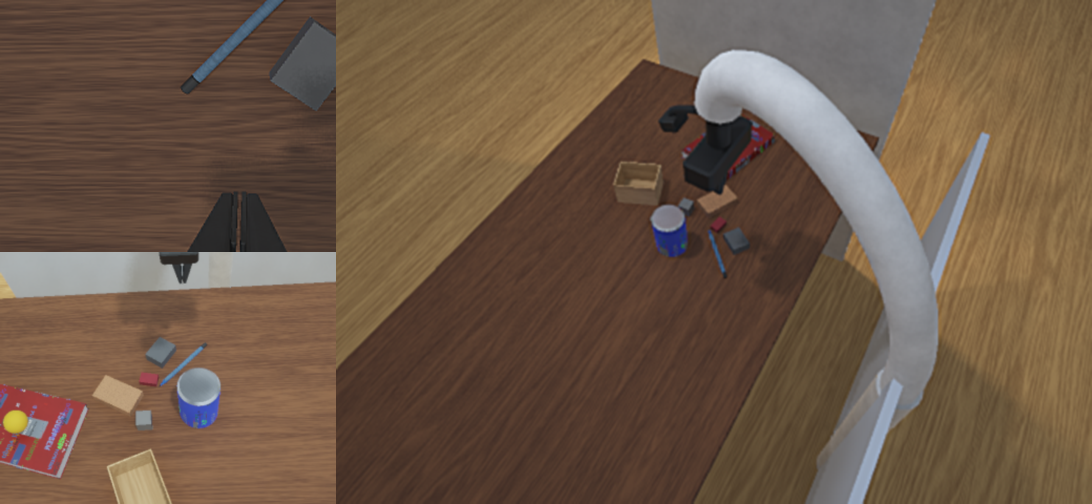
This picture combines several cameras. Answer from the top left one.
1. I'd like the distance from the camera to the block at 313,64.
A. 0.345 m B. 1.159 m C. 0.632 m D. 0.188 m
A
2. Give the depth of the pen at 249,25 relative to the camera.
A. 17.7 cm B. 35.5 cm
B
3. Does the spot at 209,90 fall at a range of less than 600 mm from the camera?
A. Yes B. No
A
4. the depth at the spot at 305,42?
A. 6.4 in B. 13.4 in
B
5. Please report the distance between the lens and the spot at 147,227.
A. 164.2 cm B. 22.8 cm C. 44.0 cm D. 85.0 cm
C
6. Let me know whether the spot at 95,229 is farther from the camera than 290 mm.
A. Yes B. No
A
